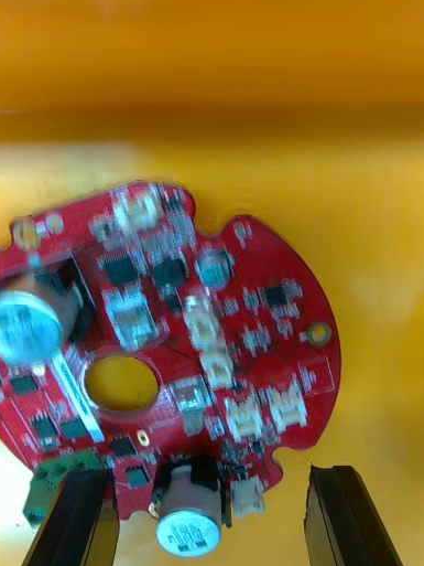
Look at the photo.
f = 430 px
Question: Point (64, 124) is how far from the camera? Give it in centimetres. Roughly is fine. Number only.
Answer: 10

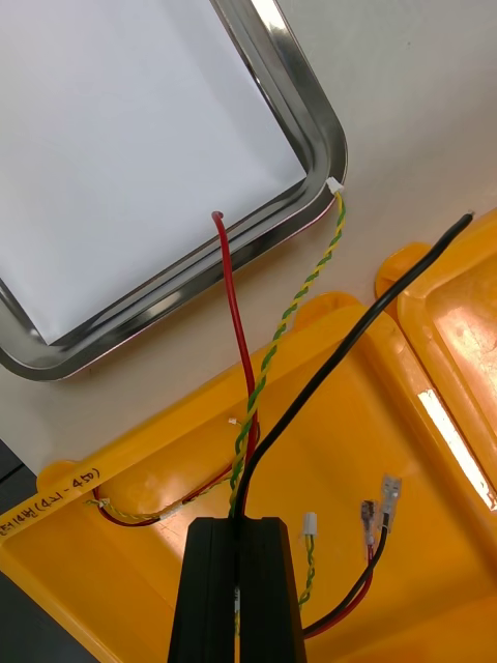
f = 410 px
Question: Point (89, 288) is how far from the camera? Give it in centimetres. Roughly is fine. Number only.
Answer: 28

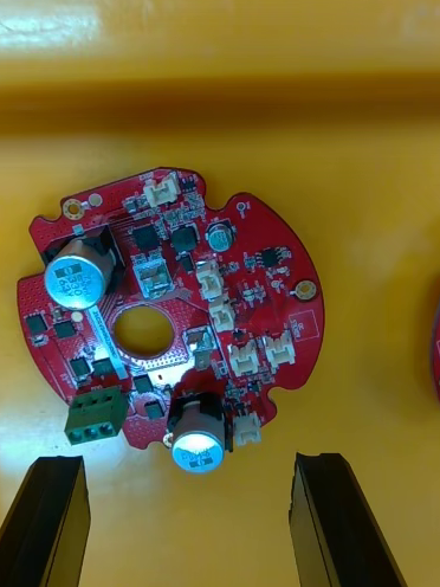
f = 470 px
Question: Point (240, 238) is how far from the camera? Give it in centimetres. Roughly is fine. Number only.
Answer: 13

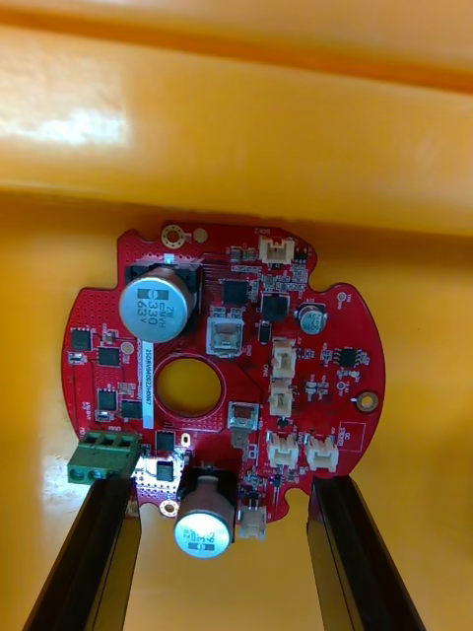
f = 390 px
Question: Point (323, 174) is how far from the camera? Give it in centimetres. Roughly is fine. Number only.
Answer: 10

